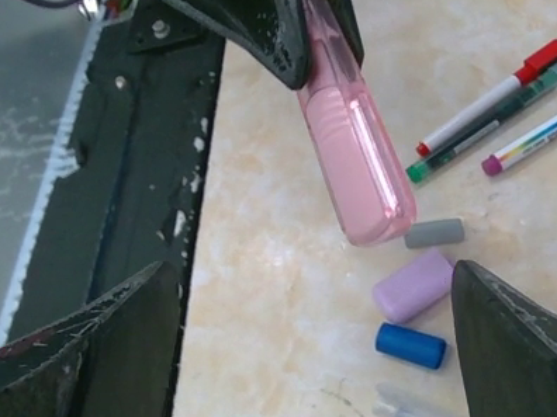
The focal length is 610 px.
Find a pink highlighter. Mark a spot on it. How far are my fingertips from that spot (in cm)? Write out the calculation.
Where the fingertips would meet: pixel (316, 277), depth ≈ 14.9 cm
Pink highlighter: pixel (367, 183), depth ≈ 17.4 cm
Forward = object depth − fingertip depth = 17.4 − 14.9 = 2.5 cm
Right of the fingertips ≈ 1.4 cm
Down from the fingertips ≈ -2.3 cm
Total distance = √(forward² + right² + down²) = √(2.5² + 1.4² + (-2.3)²) = 3.7 cm
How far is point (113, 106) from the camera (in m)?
0.455
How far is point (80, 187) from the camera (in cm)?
42.1
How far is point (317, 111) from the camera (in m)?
0.184
